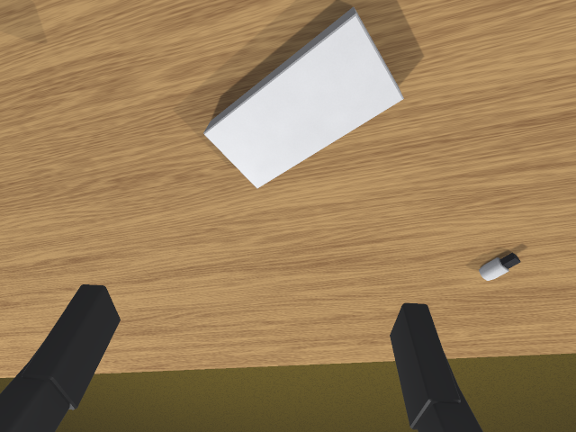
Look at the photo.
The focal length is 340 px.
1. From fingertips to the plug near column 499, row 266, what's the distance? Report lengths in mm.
260 mm
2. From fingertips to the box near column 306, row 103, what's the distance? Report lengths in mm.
133 mm
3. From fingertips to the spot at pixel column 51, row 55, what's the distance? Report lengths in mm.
218 mm
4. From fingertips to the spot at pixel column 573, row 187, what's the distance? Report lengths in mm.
261 mm
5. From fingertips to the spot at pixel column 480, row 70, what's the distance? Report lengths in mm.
193 mm
